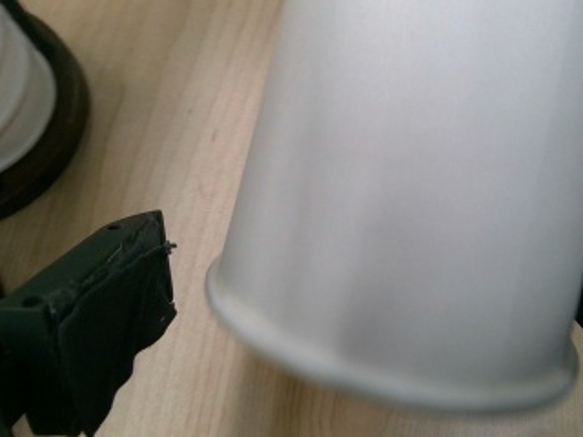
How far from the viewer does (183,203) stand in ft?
0.567

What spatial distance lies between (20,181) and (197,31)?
103mm

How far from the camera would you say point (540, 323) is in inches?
2.10

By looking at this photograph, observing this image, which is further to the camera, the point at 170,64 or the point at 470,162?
the point at 170,64

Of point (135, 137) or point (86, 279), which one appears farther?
point (135, 137)

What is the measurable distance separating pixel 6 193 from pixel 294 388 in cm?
13.6

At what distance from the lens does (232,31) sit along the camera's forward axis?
0.196 meters

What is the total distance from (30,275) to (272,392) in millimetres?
107

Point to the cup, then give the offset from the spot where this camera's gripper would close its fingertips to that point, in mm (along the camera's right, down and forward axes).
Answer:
[430, 164], offset (-1, -14, -63)

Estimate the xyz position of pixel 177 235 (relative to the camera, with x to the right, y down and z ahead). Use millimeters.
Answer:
(-47, 7, 169)

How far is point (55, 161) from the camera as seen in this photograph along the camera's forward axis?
0.171 m

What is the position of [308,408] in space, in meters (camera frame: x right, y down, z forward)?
(0.007, 0.072, 0.149)

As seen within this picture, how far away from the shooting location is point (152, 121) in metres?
0.184

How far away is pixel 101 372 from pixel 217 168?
0.119 meters

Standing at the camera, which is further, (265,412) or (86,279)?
(265,412)

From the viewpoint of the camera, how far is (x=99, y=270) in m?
0.066

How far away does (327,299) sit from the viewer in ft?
0.173

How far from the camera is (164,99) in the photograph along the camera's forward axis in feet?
0.612
